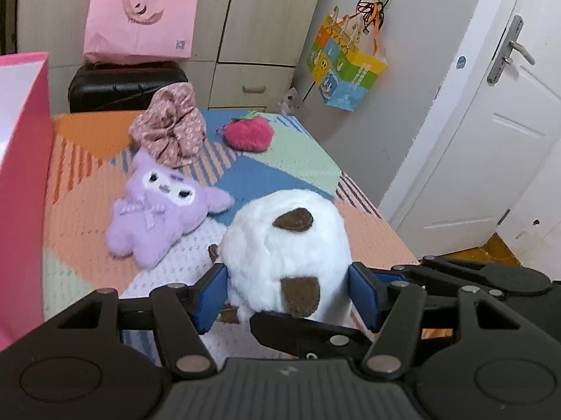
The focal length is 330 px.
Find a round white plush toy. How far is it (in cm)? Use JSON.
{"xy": [283, 250], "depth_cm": 14.4}
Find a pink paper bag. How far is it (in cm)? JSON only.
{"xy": [141, 17], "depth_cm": 73.1}
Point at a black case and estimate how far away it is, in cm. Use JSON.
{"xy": [107, 85], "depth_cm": 73.5}
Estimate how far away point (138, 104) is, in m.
0.795
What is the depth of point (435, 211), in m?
1.082
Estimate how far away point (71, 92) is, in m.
0.698
